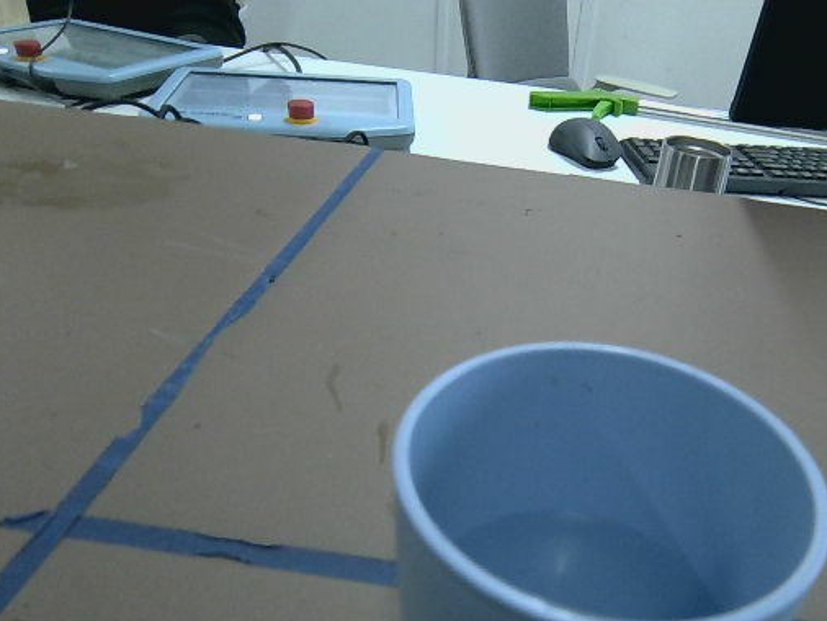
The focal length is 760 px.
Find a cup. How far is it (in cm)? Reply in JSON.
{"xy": [618, 527], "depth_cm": 18.6}
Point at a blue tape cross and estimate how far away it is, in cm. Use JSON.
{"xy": [54, 527], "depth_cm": 24.7}
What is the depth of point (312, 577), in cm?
24.1
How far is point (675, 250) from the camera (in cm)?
48.3
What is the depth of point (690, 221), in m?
0.528
